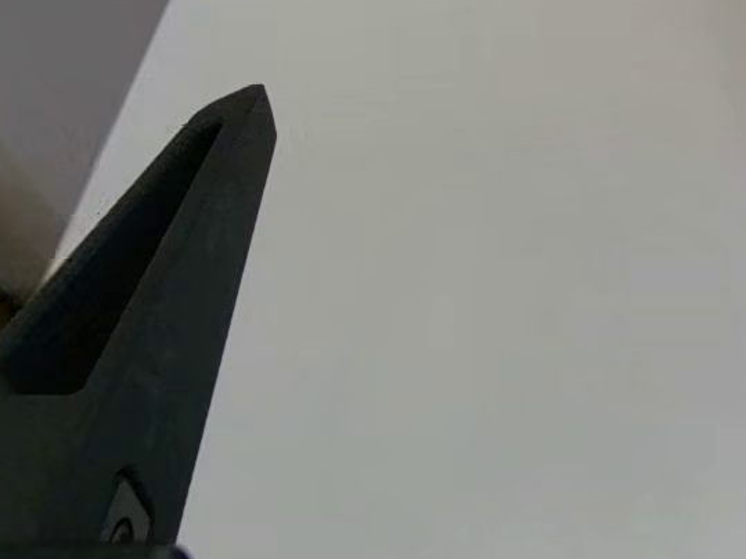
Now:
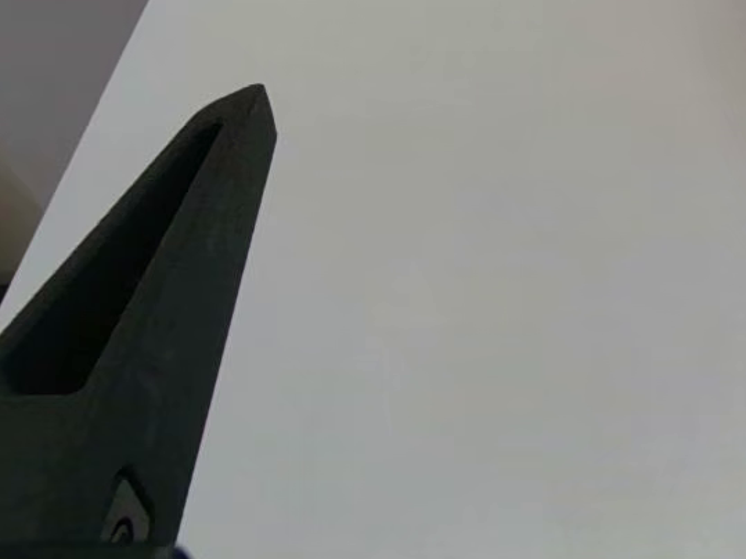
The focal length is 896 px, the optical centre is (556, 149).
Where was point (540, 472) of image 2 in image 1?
[558, 474]
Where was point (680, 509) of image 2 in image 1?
[699, 508]
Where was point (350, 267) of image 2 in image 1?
[366, 274]
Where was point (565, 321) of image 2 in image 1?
[580, 322]
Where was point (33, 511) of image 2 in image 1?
on the gripper
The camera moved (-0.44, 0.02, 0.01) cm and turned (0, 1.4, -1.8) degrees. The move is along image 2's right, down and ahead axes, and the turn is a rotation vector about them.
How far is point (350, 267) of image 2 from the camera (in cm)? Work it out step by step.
Match in image 1: (366, 274)
Lens distortion: small
Without the rotation = (366, 274) rotated by (0, -1.4, 1.8) degrees = (339, 268)
Disparity in x = 339 - 350 = -11 px
Pixels from centre = 339 - 556 = -217 px
Depth = (focal length * move right - pixels from centre * move ahead) / disparity = (896 * (-0.44) - (-217) * 0.01) / (-11) = (-394.24 - (-2.17)) / (-11) = -392.07 / (-11) = 35.6 cm
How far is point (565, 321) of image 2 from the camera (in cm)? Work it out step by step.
Match in image 1: (580, 322)
Lens distortion: small
Without the rotation = (580, 322) rotated by (0, -1.4, 1.8) degrees = (553, 322)
Disparity in x = 553 - 565 = -12 px
Pixels from centre = 553 - 556 = -3 px
Depth = (focal length * move right - pixels from centre * move ahead) / disparity = (896 * (-0.44) - (-3) * 0.01) / (-12) = (-394.24 - (-0.03)) / (-12) = -394.21 / (-12) = 32.9 cm
